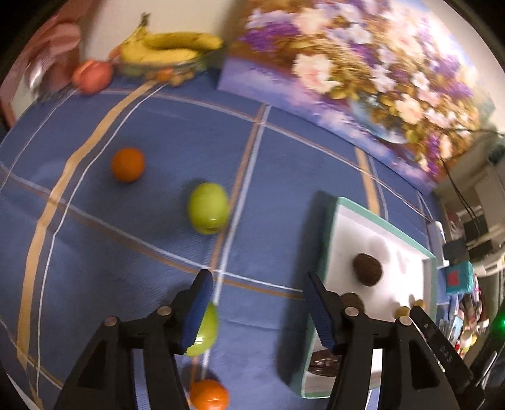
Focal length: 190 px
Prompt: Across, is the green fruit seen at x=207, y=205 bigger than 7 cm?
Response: nope

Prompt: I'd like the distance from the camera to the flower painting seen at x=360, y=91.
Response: roughly 24.9 cm

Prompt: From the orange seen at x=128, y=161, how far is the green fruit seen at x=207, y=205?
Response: roughly 10.1 cm

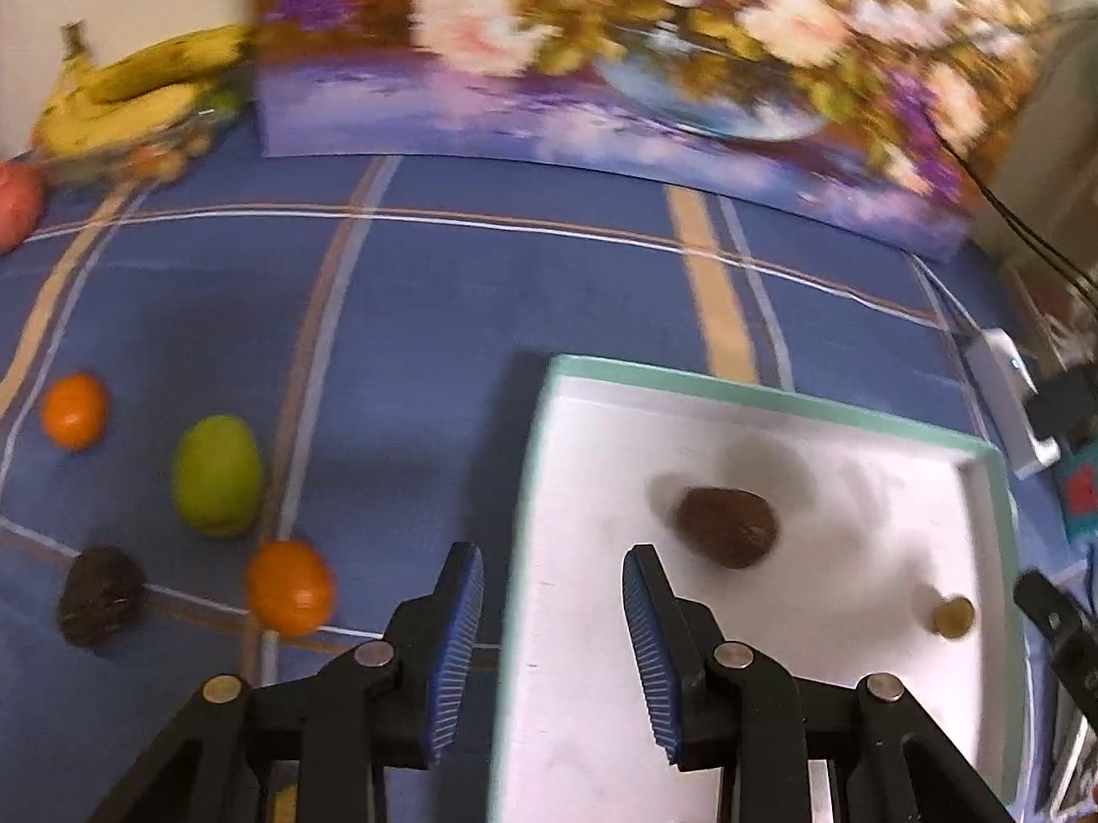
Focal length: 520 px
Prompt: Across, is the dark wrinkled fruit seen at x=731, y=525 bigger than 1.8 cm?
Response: yep

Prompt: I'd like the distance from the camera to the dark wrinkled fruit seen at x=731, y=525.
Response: roughly 19.7 cm

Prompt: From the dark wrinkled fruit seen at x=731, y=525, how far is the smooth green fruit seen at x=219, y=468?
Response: roughly 20.4 cm

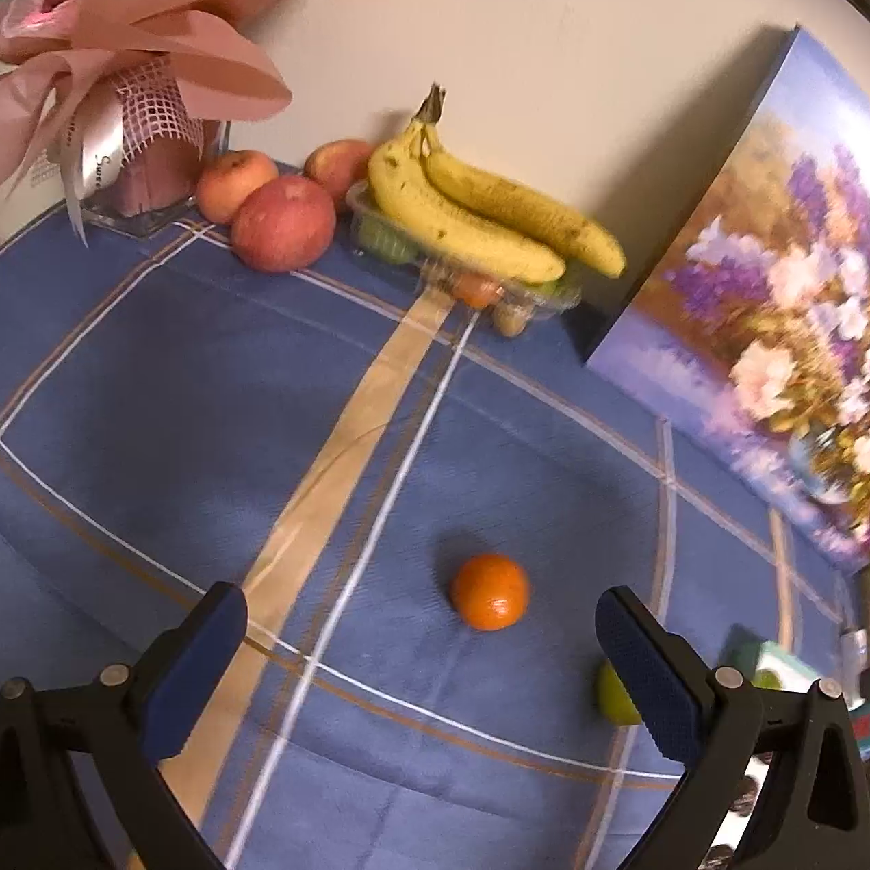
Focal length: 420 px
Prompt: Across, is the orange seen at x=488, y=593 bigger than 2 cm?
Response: yep

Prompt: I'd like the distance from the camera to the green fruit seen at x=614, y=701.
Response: roughly 18.4 cm

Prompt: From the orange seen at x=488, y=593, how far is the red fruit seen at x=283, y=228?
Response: roughly 25.3 cm

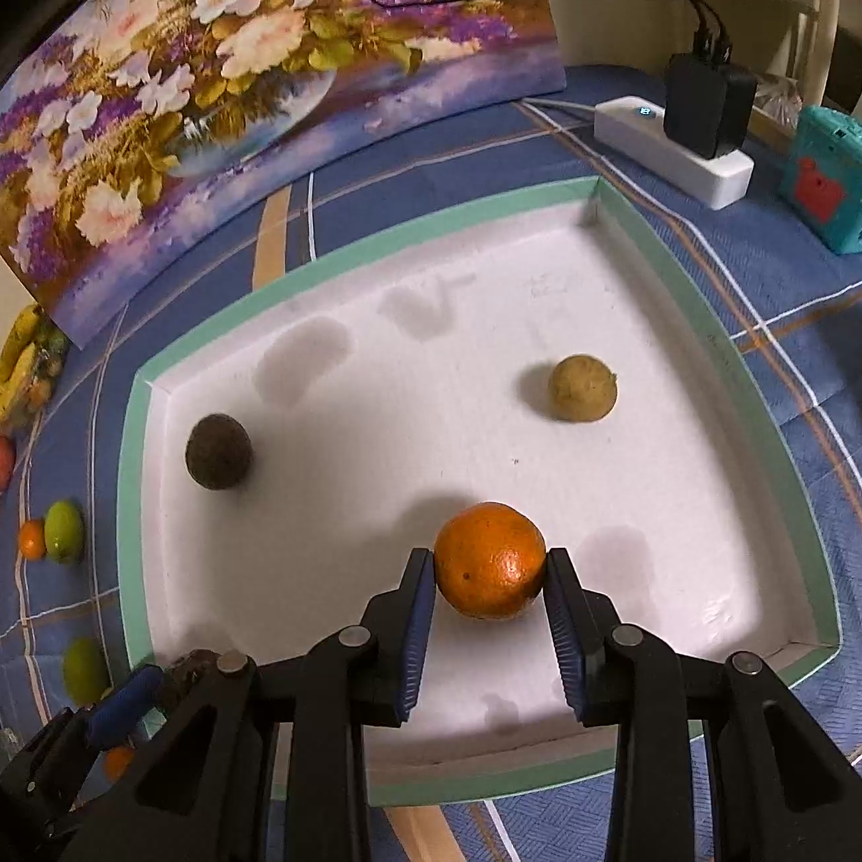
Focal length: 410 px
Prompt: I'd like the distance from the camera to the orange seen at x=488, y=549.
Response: roughly 11.0 cm

